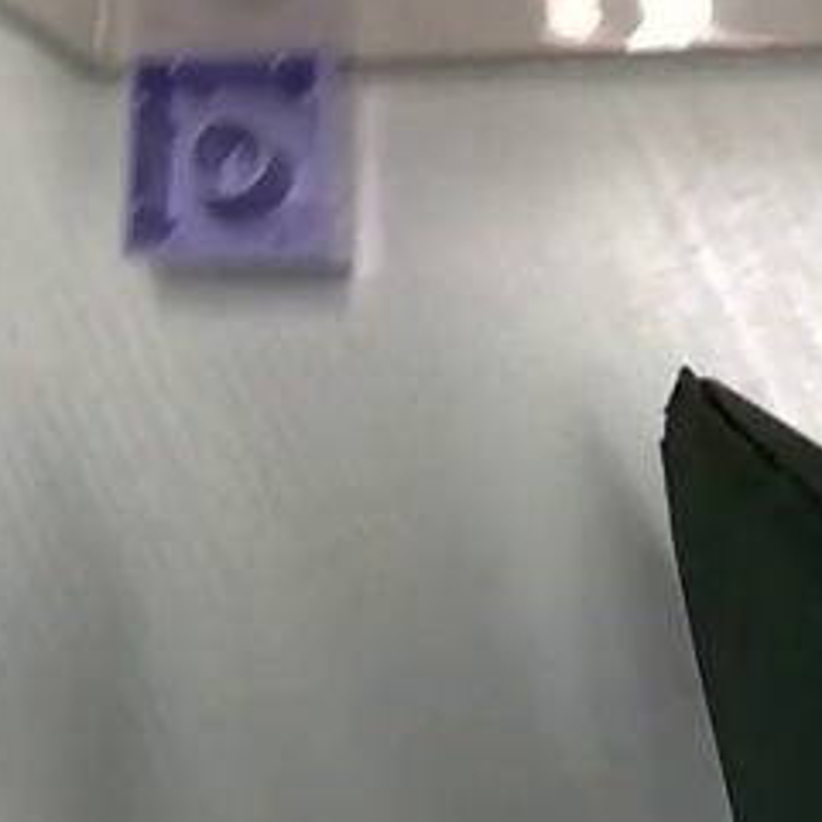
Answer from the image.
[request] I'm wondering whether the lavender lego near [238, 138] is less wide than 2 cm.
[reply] no
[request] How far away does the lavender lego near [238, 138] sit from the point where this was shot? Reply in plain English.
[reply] Seen from the camera, the lavender lego near [238, 138] lies at a depth of 0.207 m.
